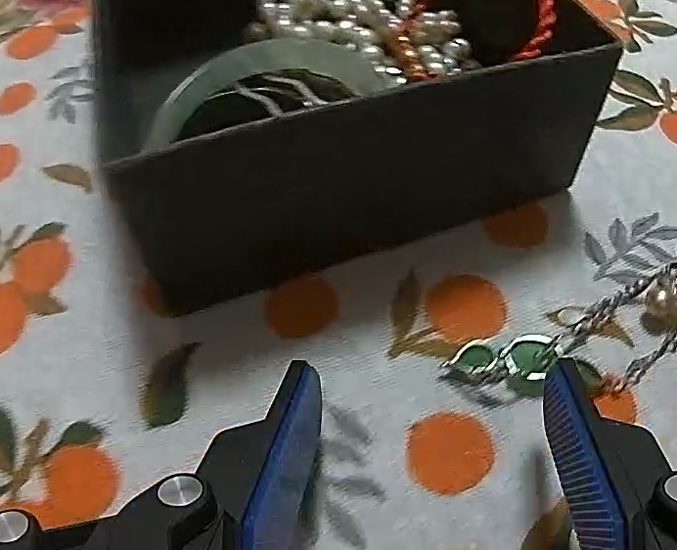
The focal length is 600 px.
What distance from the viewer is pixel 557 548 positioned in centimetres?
11.9

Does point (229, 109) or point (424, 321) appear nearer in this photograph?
point (424, 321)

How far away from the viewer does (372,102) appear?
4.69 inches

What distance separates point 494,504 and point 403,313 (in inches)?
2.14

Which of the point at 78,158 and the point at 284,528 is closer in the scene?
the point at 284,528

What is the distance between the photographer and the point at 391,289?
0.525ft

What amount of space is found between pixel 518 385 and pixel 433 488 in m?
0.034

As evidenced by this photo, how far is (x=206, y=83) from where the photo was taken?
180 mm

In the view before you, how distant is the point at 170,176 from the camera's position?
116 mm

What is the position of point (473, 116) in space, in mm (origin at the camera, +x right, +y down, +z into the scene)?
(31, -37, 134)

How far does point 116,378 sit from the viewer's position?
14.6cm

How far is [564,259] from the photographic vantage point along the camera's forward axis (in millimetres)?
164

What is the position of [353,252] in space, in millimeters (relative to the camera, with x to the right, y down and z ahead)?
(4, -6, 162)

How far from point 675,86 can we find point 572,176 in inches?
3.58

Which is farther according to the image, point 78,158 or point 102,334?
point 78,158

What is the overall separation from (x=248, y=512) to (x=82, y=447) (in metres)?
0.072

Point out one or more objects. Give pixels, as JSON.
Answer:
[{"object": "pale green bangle", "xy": [233, 71]}]

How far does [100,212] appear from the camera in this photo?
6.98 inches
